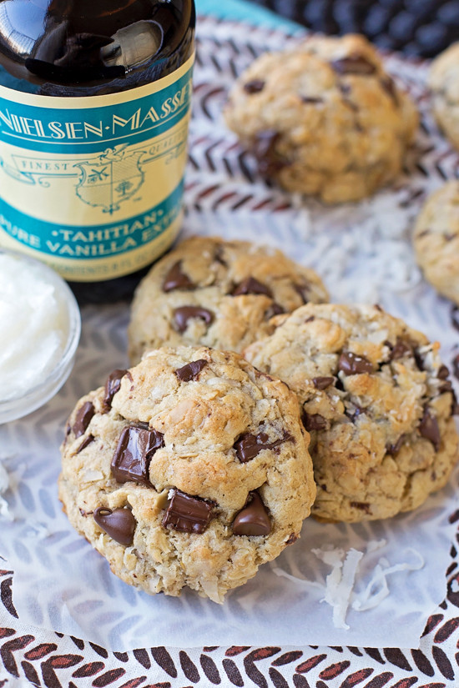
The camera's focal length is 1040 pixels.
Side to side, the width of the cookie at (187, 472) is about 72 mm.
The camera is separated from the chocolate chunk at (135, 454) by 300 mm.
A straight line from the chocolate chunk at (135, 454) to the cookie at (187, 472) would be 18 mm long.
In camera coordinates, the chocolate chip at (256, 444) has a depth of 299 mm.
